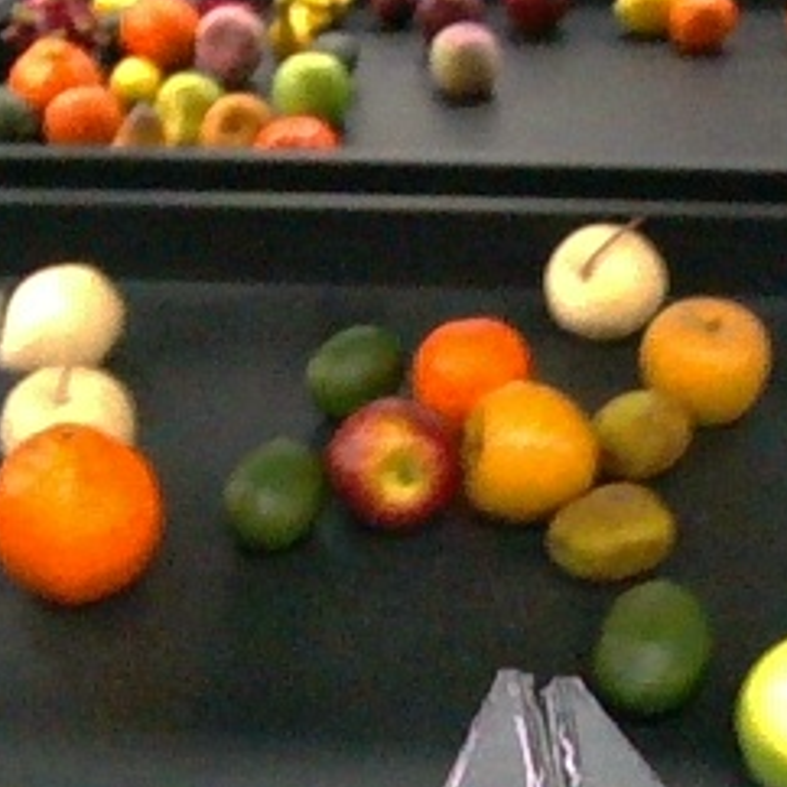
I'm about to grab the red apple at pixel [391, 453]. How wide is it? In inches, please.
Approx. 3.0 in.
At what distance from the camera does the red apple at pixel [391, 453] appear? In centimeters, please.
Approx. 75.7 cm.
